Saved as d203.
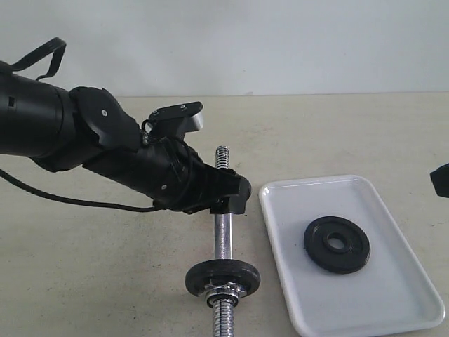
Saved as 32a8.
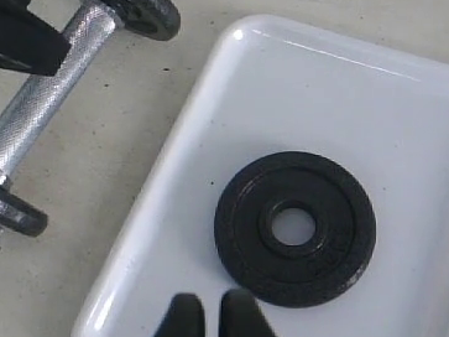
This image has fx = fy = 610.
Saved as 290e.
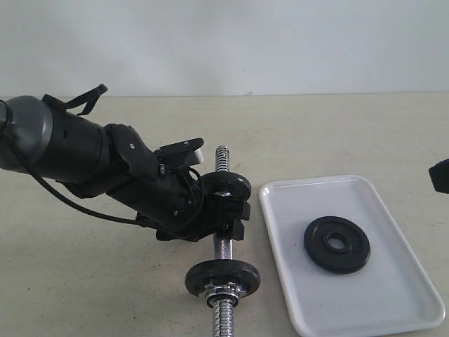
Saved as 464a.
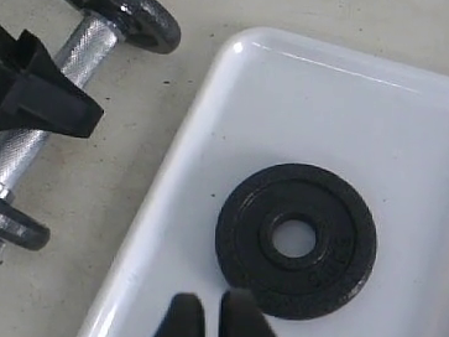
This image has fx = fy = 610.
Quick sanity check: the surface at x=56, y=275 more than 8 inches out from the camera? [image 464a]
Yes
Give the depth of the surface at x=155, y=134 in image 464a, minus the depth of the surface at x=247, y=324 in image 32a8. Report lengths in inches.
12.3 inches
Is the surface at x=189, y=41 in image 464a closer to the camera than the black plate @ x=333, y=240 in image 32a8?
No
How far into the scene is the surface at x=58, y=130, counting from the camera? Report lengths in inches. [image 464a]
13.0 inches
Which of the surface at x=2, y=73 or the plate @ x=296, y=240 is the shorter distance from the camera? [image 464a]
The surface at x=2, y=73
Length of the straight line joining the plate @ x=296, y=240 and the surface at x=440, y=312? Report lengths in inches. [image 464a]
3.5 inches
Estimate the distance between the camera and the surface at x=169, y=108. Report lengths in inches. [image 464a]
16.6 inches
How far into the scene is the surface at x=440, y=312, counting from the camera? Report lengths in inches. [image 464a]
13.5 inches
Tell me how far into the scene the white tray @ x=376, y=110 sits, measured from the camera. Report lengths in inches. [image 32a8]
15.5 inches
